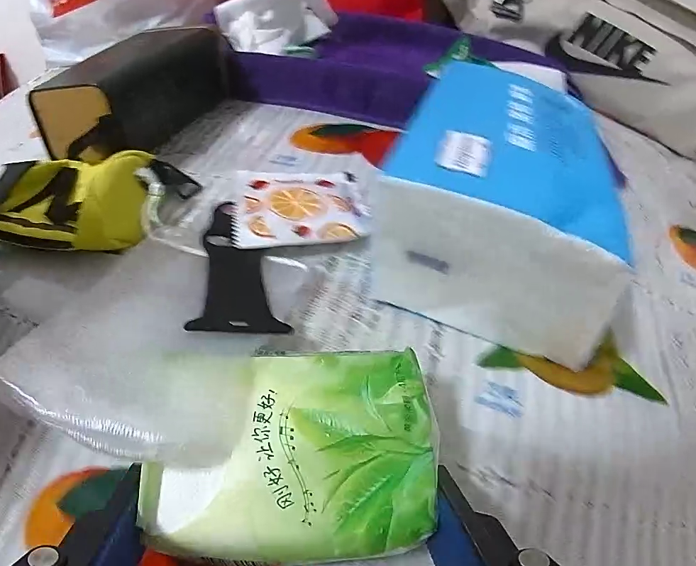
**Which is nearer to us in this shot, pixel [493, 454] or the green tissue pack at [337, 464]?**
The green tissue pack at [337, 464]

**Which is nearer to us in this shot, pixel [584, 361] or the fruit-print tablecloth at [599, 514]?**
The fruit-print tablecloth at [599, 514]

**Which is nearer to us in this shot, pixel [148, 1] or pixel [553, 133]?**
Pixel [553, 133]

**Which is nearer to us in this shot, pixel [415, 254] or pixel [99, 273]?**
Pixel [415, 254]

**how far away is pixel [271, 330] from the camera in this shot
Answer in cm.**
~14.5 centimetres

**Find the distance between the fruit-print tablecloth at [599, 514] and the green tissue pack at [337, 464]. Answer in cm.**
~9.3 centimetres

